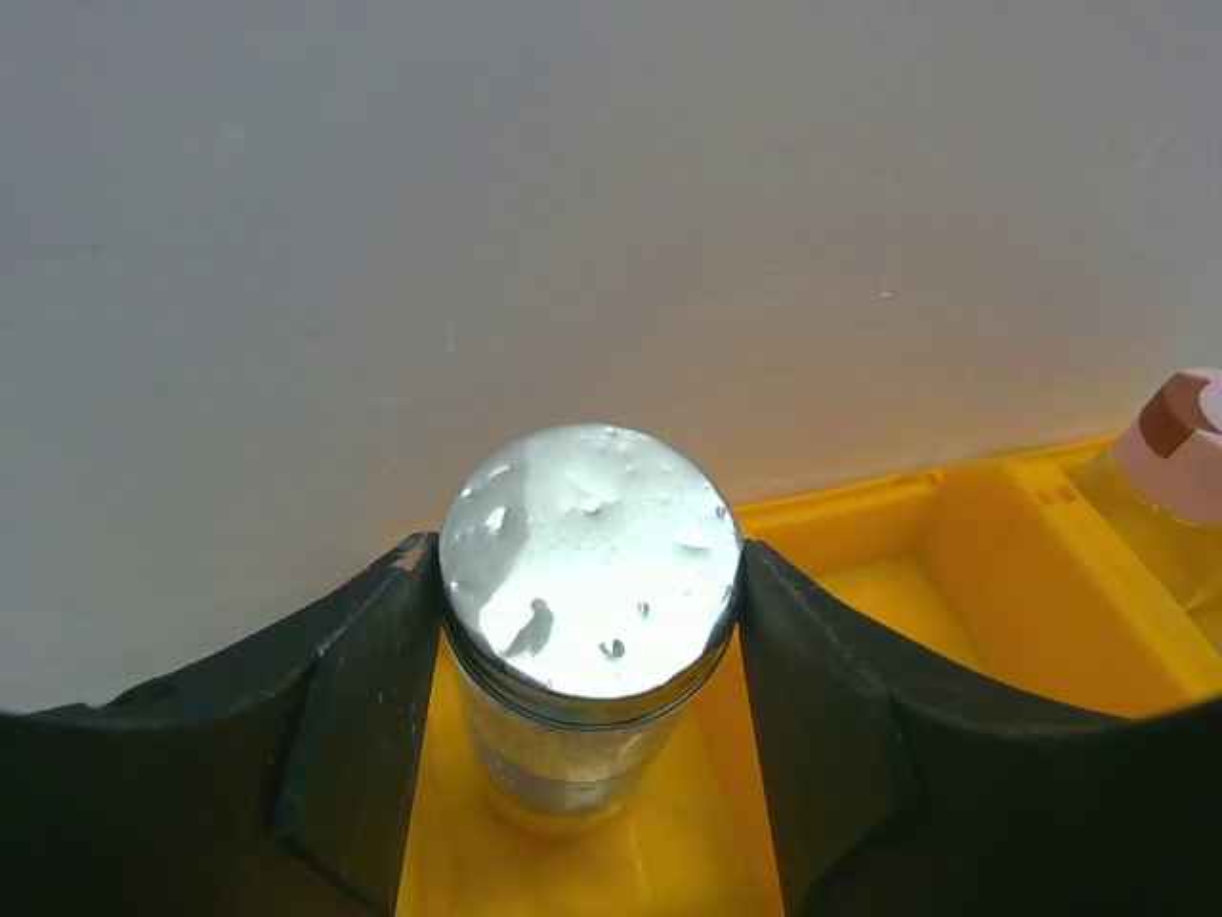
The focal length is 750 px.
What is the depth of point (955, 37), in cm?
19.9
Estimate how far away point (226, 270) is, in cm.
19.2
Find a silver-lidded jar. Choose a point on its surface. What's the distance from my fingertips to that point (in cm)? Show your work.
Where the fingertips would meet: at (589, 556), depth ≈ 14.9 cm
Silver-lidded jar: at (592, 549), depth ≈ 13.5 cm
Ahead = object depth − fingertip depth = 13.5 − 14.9 = -1.4 cm
Right of the fingertips ≈ 0.1 cm
Down from the fingertips ≈ -0.3 cm
Straight-line distance = √(ahead² + right² + down²) = √((-1.4)² + 0.1² + (-0.3)²) = 1.4 cm
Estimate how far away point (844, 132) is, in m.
0.21
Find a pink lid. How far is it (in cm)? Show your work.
Pixel: (1169, 453)
Edges: (1168, 381), (1168, 511)
Apparent size = 511 − 381 = 130 px
Actual size ≈ 4.5 cm
Distance = focal length × actual size / apparent size = 750 × 4.5 / 130 = 26.0 cm
